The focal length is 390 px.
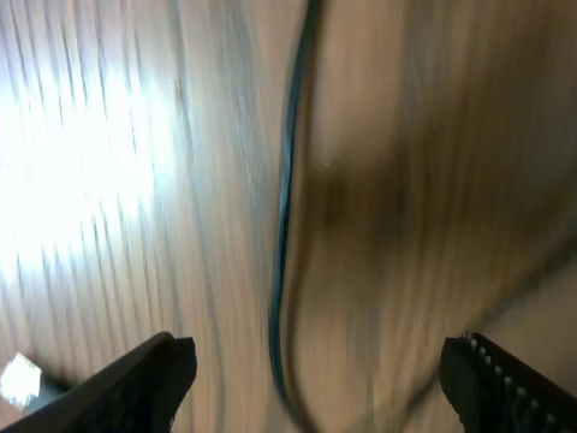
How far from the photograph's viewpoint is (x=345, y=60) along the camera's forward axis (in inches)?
5.13

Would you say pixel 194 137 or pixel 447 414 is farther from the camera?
pixel 447 414

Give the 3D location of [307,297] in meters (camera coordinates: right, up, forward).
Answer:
(0.008, -0.033, 0.159)

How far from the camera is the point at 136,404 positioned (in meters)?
0.08

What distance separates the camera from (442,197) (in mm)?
147

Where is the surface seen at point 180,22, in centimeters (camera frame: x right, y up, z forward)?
(-3.4, 6.1, 12.5)

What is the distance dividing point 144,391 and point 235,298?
78 mm

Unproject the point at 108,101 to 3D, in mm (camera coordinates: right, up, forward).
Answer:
(-58, 38, 132)

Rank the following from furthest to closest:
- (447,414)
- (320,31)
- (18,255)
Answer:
(447,414)
(18,255)
(320,31)

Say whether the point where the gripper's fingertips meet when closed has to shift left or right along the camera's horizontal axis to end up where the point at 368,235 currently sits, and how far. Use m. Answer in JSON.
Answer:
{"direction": "right", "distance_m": 0.024}

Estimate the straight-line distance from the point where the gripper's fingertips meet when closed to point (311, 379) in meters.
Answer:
0.09

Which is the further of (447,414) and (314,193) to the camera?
(447,414)

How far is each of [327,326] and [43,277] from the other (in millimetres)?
110

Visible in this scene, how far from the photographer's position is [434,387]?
0.18 metres

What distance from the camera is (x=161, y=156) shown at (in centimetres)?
13.9

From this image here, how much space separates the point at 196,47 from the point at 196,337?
0.359 feet

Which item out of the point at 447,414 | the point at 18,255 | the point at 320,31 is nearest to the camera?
the point at 320,31

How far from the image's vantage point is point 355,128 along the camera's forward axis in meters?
0.14

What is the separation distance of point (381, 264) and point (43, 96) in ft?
0.43

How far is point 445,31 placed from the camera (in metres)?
0.13

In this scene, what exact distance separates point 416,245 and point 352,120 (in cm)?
5.6

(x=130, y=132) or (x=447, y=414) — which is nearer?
(x=130, y=132)

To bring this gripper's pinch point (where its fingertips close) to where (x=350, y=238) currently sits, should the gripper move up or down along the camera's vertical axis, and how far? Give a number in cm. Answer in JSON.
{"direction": "up", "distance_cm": 2.5}

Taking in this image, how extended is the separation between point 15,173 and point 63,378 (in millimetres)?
85

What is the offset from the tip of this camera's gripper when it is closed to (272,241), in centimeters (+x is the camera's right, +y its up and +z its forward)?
(-1.3, 2.4, 5.5)

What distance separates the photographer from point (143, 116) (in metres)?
0.13

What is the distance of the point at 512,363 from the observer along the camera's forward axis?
0.236 ft
